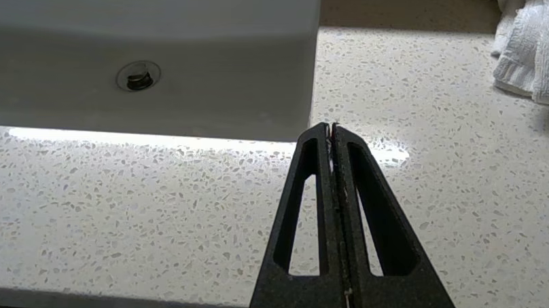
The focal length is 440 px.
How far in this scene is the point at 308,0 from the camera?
1.769ft

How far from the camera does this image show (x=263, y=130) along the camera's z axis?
0.495 m

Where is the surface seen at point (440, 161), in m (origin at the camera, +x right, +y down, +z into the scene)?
(0.108, 0.005, 0.278)

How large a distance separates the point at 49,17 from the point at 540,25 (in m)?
0.608

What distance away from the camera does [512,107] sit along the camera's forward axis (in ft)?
0.986

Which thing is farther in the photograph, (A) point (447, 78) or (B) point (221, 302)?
(A) point (447, 78)

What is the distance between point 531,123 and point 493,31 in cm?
10.8

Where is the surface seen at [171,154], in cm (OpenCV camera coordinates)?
(-6.8, 0.1, 29.4)

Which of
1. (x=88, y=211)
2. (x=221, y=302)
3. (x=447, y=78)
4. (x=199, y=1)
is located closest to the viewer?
(x=221, y=302)

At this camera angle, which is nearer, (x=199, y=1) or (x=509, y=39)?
(x=509, y=39)

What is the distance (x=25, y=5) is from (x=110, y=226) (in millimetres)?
496

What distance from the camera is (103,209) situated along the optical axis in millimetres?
269

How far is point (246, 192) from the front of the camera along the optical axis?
0.270 metres

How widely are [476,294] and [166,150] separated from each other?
0.207 meters

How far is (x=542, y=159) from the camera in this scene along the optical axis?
0.890 ft

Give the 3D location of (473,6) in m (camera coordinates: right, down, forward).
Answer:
(0.180, -0.134, 0.385)

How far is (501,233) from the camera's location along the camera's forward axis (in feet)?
0.791

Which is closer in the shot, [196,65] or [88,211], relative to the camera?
[88,211]

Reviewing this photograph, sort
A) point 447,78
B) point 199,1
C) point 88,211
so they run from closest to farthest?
1. point 88,211
2. point 447,78
3. point 199,1

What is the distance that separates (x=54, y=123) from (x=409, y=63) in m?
0.424

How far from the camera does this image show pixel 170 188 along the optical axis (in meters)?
0.278

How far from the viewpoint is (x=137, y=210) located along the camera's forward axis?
266 mm

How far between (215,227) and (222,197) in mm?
22
